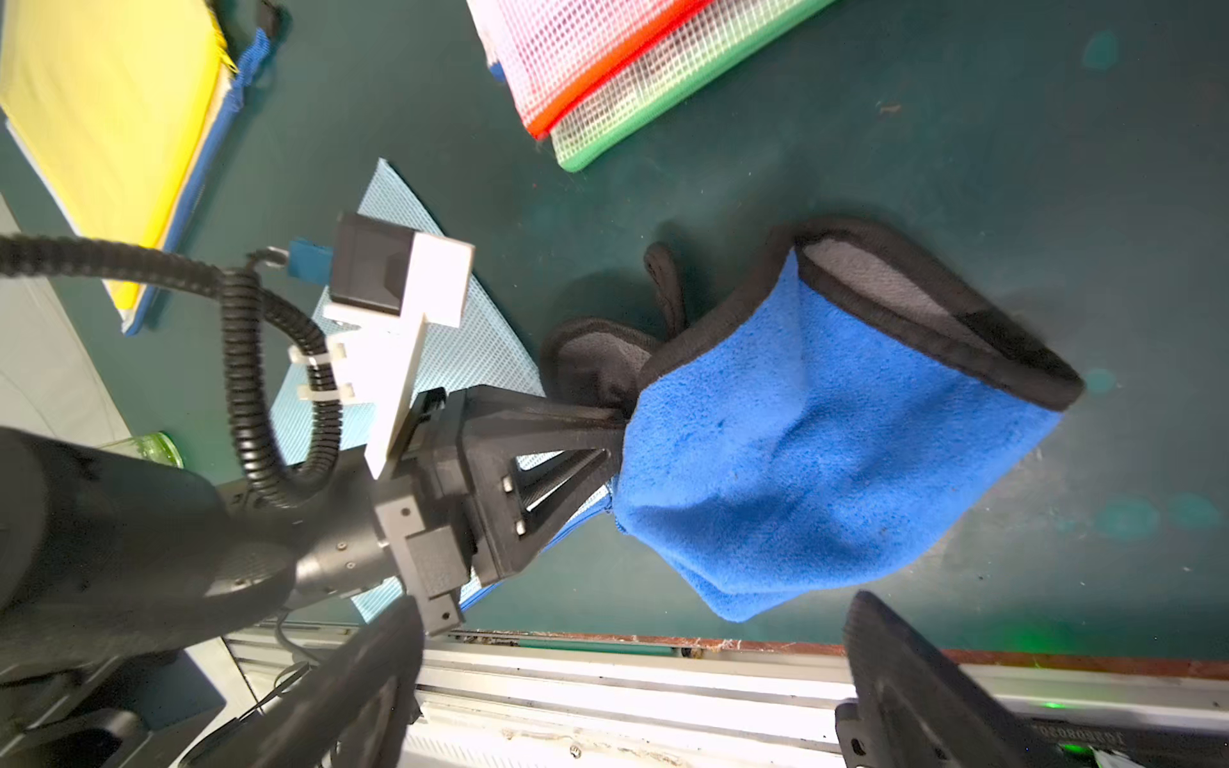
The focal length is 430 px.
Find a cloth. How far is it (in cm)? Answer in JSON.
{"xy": [797, 466], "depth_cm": 18.8}
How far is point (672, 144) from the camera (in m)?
0.20
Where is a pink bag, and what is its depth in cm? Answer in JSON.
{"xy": [571, 47], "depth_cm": 19.1}
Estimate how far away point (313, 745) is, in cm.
6.2
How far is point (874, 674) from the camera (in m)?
0.08
